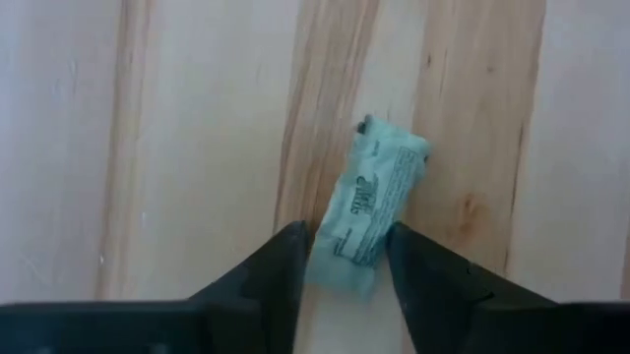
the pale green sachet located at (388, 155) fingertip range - 38 millimetres
